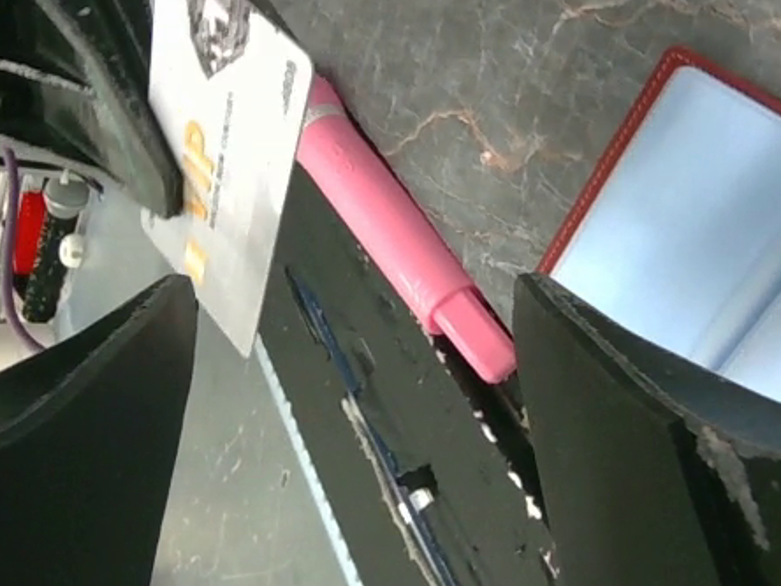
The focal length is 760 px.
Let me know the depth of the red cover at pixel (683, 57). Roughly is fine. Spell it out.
two hundred forty-one millimetres
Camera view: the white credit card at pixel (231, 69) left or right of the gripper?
left
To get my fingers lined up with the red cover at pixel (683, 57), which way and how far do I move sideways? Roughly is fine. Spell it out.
right one hundred four millimetres
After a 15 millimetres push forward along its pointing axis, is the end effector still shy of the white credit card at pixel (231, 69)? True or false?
true
